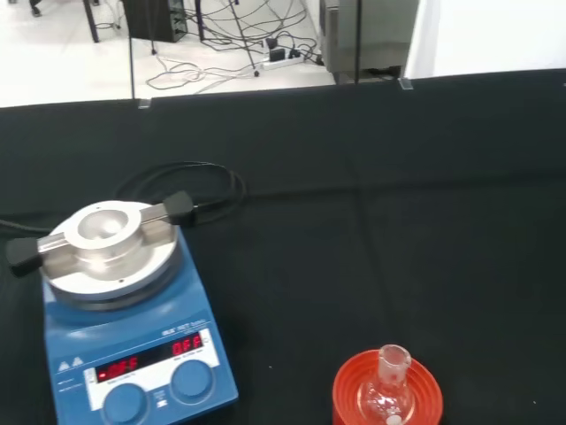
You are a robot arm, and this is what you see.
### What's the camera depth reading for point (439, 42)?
The photo places point (439, 42) at a depth of 1.6 m.

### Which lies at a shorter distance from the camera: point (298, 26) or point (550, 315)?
Looking at point (298, 26) and point (550, 315), the camera sits closer to point (550, 315).

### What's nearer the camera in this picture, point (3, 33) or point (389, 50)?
Between point (3, 33) and point (389, 50), the lens is nearest to point (389, 50).

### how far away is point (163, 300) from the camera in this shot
The distance from the camera to point (163, 300) is 0.6 m.

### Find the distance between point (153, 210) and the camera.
Along the camera's viewing axis, point (153, 210) is 0.6 m out.

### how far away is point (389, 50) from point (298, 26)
In the real scene, point (298, 26) and point (389, 50) are separated by 0.9 m, point to point.

